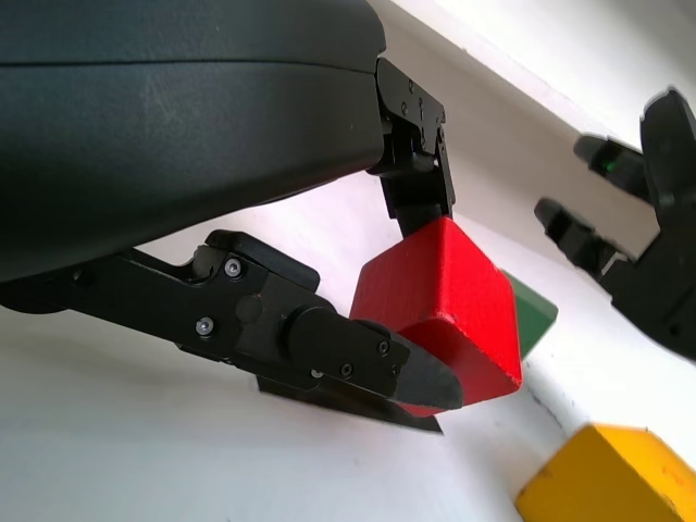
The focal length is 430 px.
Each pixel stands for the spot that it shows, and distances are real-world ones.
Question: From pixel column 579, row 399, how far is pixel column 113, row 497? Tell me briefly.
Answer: roughly 24.4 cm

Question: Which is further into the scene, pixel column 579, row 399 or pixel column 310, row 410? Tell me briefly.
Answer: Probably pixel column 579, row 399.

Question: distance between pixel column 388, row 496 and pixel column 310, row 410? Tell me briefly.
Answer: About 3.5 cm apart.

